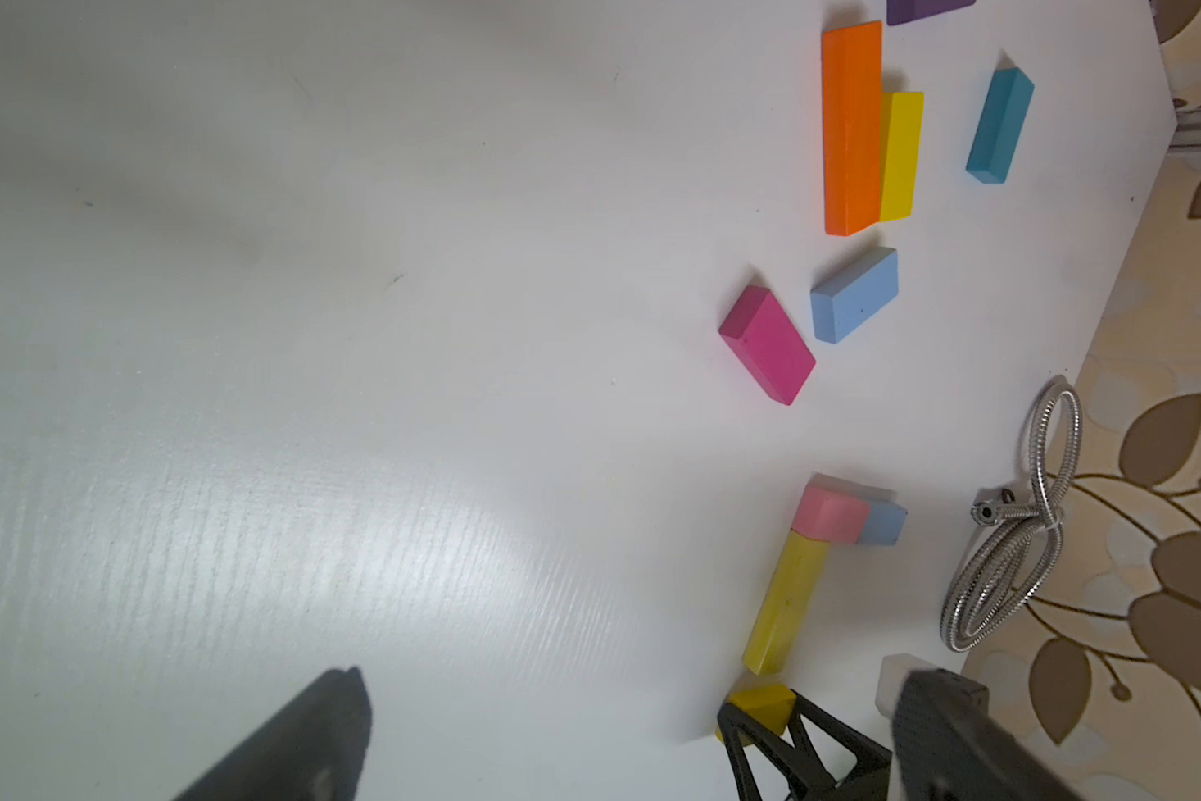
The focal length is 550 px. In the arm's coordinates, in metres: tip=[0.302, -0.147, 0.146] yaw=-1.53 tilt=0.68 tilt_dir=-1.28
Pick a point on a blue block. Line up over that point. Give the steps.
Blue block: pixel (883, 521)
Where the gripper would land: (404, 447)
Offset right in the picture ~ 0.307 m
Offset up in the picture ~ -0.129 m
Picture right, in the arm's axes = (cos(yaw), sin(yaw)) = (cos(-1.53), sin(-1.53)) = (0.041, -0.999)
Picture up, in the arm's axes = (-sin(yaw), cos(yaw)) = (0.999, 0.041)
Move = offset right * picture right + offset up * picture up = 0.307 * (0.041, -0.999) + (-0.129) * (0.999, 0.041) = (-0.116, -0.312) m
Target = tip + move = (0.302, -0.147) + (-0.116, -0.312) = (0.186, -0.459) m
Distance to move = sqrt((-0.116)**2 + (-0.312)**2) = 0.333 m
Already lined up (within 0.02 m)? 0.333 >= 0.02, so no
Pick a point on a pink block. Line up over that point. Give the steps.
Pink block: pixel (832, 510)
Where the gripper would land: (404, 447)
Offset right in the picture ~ 0.243 m
Offset up in the picture ~ -0.099 m
Picture right, in the arm's axes = (cos(yaw), sin(yaw)) = (cos(-1.53), sin(-1.53)) = (0.041, -0.999)
Picture up, in the arm's axes = (-sin(yaw), cos(yaw)) = (0.999, 0.041)
Move = offset right * picture right + offset up * picture up = 0.243 * (0.041, -0.999) + (-0.099) * (0.999, 0.041) = (-0.089, -0.247) m
Target = tip + move = (0.302, -0.147) + (-0.089, -0.247) = (0.213, -0.394) m
Distance to move = sqrt((-0.089)**2 + (-0.247)**2) = 0.263 m
Already lined up (within 0.02 m)? 0.263 >= 0.02, so no
